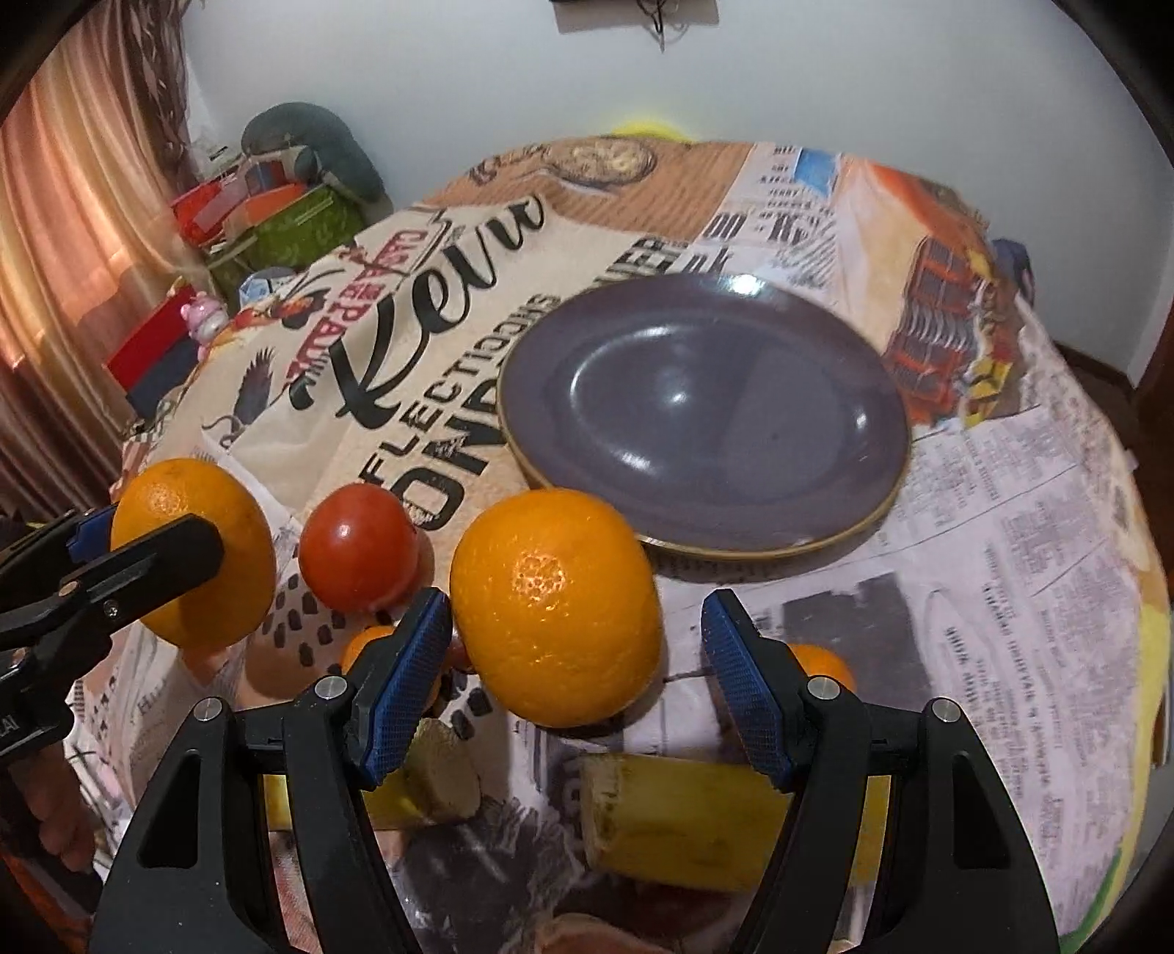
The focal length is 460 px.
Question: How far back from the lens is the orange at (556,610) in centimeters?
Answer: 9.7 cm

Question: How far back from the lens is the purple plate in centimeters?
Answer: 19.9 cm

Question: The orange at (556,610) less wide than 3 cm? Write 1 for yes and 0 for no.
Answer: 0

